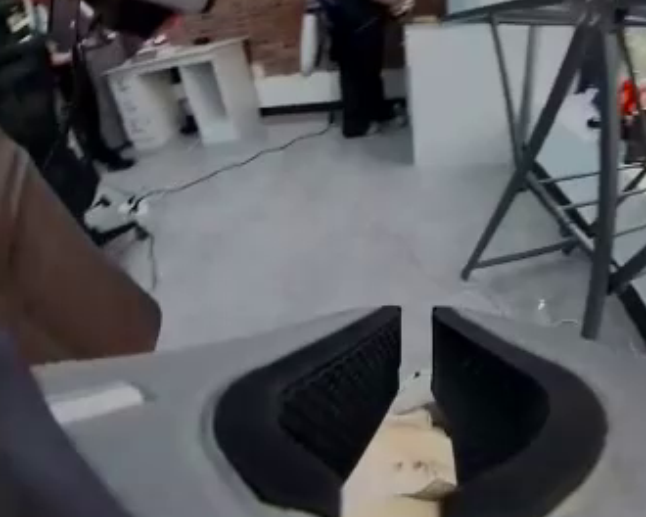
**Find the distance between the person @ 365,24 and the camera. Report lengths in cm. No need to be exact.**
Its depth is about 135 centimetres.

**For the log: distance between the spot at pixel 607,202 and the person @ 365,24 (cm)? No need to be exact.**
Best guess: 167 centimetres.

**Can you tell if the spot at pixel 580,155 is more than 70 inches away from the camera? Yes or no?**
No.

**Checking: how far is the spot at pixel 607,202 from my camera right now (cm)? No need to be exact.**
Close to 26 centimetres.

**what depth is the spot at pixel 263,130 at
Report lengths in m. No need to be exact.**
The depth is 2.15 metres.

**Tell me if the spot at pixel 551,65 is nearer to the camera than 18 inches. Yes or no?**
No.

